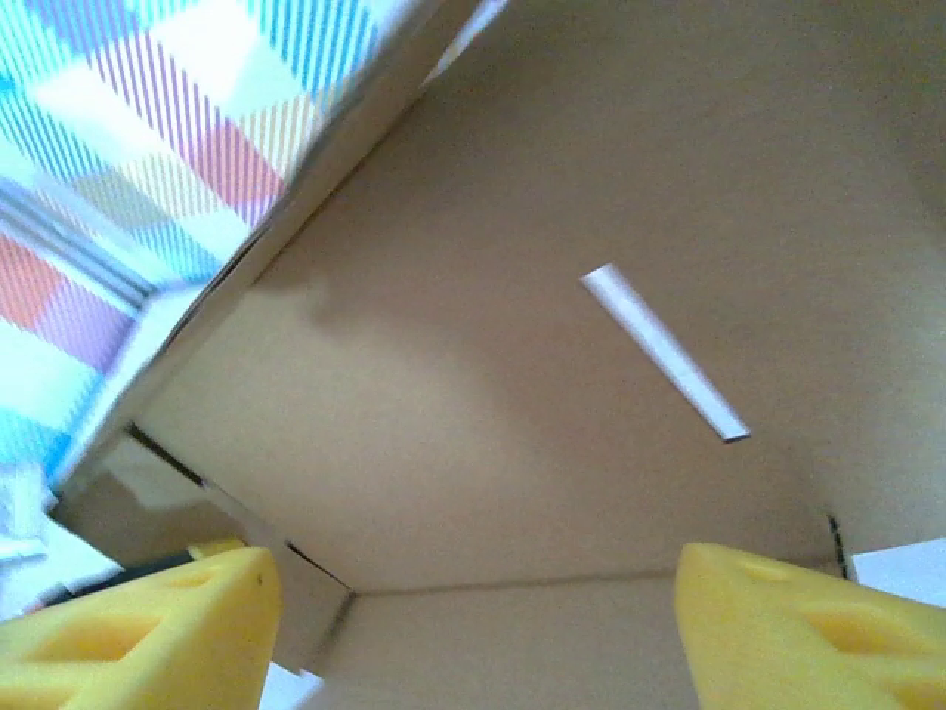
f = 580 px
The forward distance from the fingertips along the approach axis to the narrow slit is 5.0 cm.
Pointing the fingers straight at the narrow slit calls for a shift of 4.3 cm to the right and 1.5 cm up.
